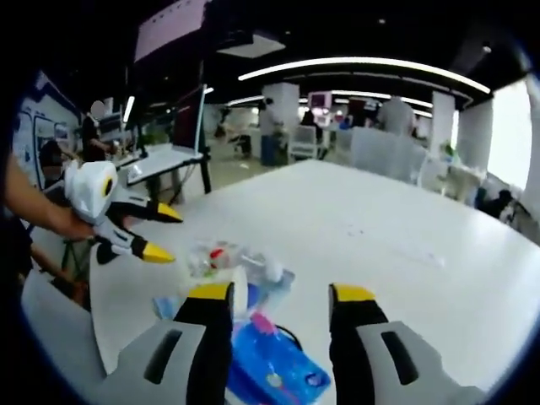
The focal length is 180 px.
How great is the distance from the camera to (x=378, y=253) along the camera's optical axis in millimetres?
332

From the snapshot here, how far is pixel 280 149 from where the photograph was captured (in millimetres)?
3619

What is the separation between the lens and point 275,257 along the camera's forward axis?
13.29 inches

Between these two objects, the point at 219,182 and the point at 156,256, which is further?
the point at 219,182

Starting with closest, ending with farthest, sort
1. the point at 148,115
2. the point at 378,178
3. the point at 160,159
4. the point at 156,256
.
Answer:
the point at 156,256 < the point at 160,159 < the point at 378,178 < the point at 148,115

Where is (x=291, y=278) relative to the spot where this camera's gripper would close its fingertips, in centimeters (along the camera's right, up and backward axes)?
(0.9, -5.8, -13.3)

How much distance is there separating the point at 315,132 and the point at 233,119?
2.931m

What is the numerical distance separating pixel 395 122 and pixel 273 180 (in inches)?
86.12

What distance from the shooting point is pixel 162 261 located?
0.651 ft

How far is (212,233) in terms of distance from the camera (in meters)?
0.407

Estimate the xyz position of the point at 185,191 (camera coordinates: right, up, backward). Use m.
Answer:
(-1.042, 0.146, -1.810)

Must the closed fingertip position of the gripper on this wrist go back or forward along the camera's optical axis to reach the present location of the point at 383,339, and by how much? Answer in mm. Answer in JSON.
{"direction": "back", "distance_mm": 83}

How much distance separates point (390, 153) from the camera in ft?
3.171

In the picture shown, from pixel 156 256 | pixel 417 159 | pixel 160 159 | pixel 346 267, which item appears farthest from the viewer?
pixel 417 159

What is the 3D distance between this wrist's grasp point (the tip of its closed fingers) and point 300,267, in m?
0.198

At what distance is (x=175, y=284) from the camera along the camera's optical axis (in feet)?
0.856

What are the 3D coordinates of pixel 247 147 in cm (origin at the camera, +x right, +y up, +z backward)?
(-76.6, 144.8, -427.9)

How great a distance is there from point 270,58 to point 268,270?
501.3 centimetres

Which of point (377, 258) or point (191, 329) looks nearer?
point (191, 329)

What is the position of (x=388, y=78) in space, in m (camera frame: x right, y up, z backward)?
(3.020, 3.482, -3.259)

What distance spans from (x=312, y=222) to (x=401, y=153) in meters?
0.928

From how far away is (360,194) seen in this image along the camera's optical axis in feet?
1.971

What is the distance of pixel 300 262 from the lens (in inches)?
12.75

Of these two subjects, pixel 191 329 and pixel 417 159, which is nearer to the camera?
pixel 191 329

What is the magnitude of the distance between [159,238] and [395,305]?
0.527 m

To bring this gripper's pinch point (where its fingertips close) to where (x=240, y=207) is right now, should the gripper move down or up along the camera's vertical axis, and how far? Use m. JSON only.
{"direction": "up", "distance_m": 0.049}
